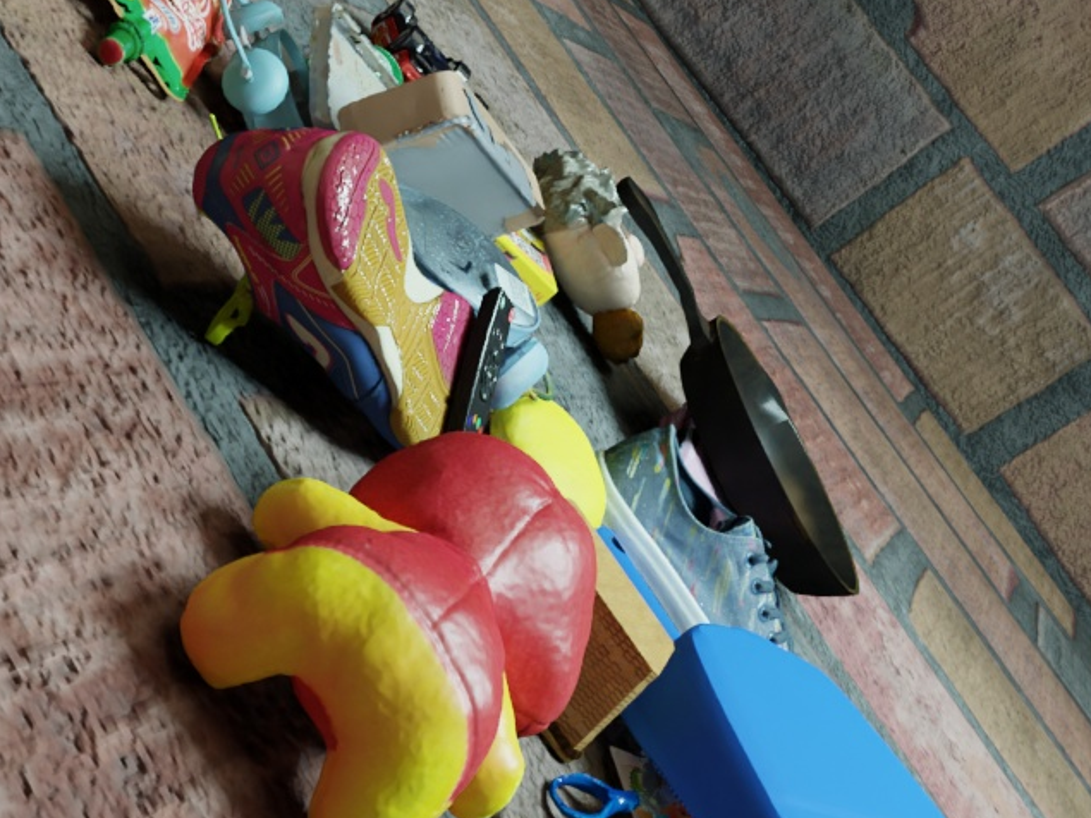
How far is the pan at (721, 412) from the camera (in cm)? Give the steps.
Endpoints: (621, 180), (830, 595)
True size ≈ 34.4 cm
Apparent size = √((830 - 621)² + (595 - 180)²) = 465 px
Focal length ≈ 1580 px
Distance from the camera = focal length · true size / apparent size = 1580 · 34.4 / 465 = 116.9 cm
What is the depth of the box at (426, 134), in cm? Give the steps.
Endpoints: (310, 59), (539, 190)
True size ≈ 15.8 cm
Apparent size = √((539 - 310)² + (190 - 59)²) = 264 px
Distance from the camera = focal length · true size / apparent size = 1580 · 15.8 / 264 = 94.6 cm
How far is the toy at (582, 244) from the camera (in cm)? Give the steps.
Endpoints: (553, 150), (633, 360)
True size ≈ 17.3 cm
Apparent size = √((633 - 553)² + (360 - 150)²) = 225 px
Distance from the camera = focal length · true size / apparent size = 1580 · 17.3 / 225 = 121.5 cm
